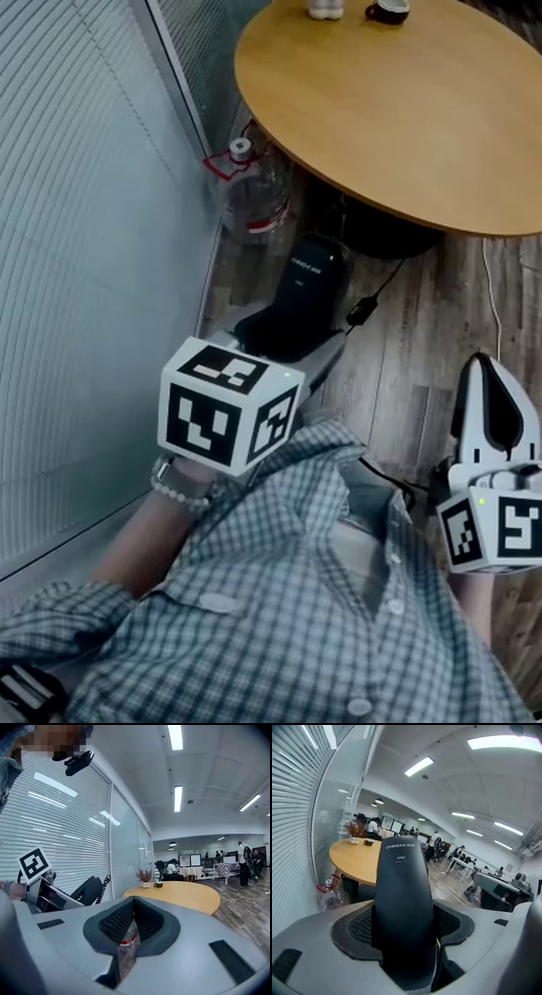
point column 447, row 888 or point column 338, row 846 in front ... Point column 338, row 846.
sensor-to-point column 354, row 841 distance ... 767 millimetres.
depth of point column 402, row 799 ... 3374 millimetres.
